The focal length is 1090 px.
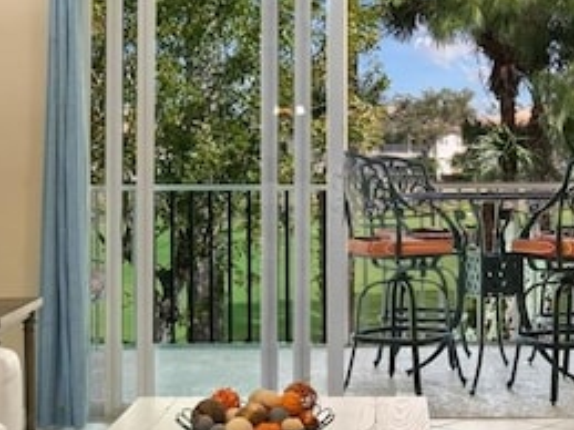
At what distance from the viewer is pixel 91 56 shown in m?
5.06

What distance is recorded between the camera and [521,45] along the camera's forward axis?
22.9ft

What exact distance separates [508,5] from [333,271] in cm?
280

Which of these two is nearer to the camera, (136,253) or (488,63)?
(136,253)

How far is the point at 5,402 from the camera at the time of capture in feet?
11.4

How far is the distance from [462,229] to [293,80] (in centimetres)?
152

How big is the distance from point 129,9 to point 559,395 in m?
2.85

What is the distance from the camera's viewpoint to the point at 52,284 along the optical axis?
493cm

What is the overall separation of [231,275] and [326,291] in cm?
46

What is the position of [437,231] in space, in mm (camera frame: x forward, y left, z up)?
(5569, -774, -85)

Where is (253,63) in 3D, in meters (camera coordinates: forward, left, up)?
(5.07, 0.15, 0.71)

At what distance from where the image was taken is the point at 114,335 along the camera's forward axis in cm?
512

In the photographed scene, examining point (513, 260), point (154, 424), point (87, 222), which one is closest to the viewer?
point (154, 424)

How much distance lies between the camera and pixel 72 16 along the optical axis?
16.0 ft

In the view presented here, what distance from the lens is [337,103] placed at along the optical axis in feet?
16.5

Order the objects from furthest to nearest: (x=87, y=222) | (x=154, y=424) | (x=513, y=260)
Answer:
(x=513, y=260), (x=87, y=222), (x=154, y=424)

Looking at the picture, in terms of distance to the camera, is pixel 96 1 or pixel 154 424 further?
pixel 96 1

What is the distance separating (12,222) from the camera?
5.12 m

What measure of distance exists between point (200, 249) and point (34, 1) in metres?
1.37

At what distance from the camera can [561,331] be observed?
5914 mm

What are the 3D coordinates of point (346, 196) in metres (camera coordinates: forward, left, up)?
(5.11, -0.28, 0.09)

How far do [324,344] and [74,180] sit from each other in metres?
1.36

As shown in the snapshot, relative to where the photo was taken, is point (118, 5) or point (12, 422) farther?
point (118, 5)
